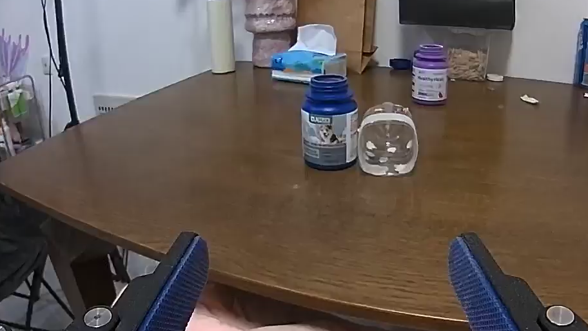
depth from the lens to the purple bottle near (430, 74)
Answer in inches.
Maybe 25.7 in.

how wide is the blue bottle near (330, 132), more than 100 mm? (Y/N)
N

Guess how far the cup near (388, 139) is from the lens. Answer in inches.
It's about 16.4 in away.

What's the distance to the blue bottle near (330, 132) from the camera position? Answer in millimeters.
Depth: 426 mm.

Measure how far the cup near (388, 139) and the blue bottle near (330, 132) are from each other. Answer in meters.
I get 0.063 m.

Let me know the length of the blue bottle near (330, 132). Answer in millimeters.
Approximately 106 mm.

